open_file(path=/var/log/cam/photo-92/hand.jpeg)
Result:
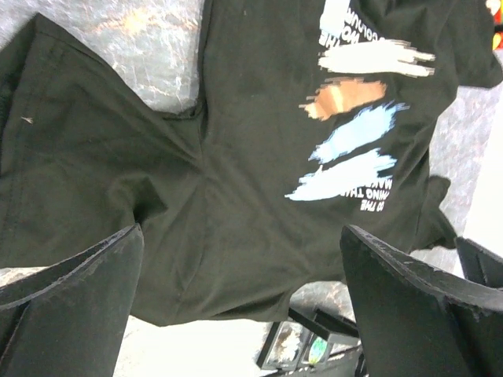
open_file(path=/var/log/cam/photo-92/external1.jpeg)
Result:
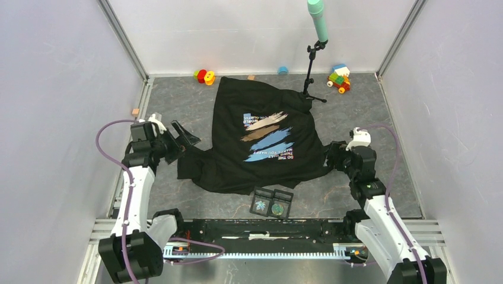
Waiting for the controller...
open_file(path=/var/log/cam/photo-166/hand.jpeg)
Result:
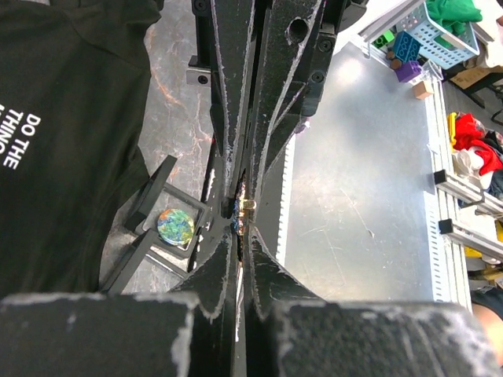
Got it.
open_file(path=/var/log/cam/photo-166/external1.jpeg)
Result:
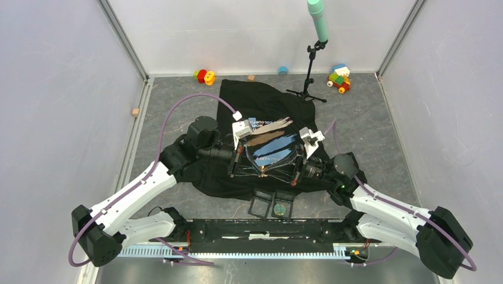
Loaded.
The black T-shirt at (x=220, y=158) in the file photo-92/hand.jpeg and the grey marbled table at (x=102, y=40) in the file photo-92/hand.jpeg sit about 5.1 in from each other.
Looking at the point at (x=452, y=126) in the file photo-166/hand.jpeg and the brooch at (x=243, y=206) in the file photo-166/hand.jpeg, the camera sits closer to the brooch at (x=243, y=206) in the file photo-166/hand.jpeg.
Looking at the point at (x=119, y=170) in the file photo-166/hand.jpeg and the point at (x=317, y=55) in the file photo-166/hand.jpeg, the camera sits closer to the point at (x=317, y=55) in the file photo-166/hand.jpeg.
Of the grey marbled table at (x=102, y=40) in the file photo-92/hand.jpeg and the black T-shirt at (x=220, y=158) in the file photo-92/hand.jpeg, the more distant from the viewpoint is the black T-shirt.
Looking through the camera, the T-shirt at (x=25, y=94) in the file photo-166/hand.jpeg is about 13.7 in away.
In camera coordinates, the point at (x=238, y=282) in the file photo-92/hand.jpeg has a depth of 13.6 in.
